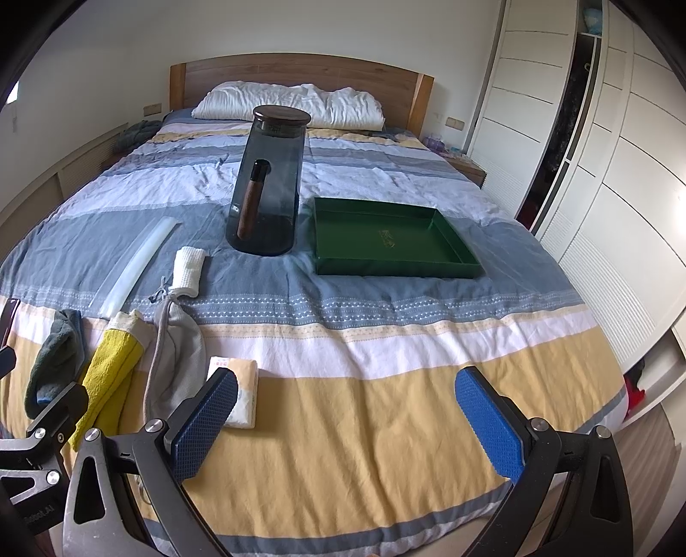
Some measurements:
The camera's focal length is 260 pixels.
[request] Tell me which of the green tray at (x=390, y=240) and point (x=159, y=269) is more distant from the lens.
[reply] The green tray at (x=390, y=240)
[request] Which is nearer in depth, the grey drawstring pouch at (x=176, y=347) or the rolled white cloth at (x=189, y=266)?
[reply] The grey drawstring pouch
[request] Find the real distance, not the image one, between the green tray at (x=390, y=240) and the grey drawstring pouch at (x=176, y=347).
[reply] 47cm
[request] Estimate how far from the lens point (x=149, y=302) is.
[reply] 35cm
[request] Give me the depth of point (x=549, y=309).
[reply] 52cm
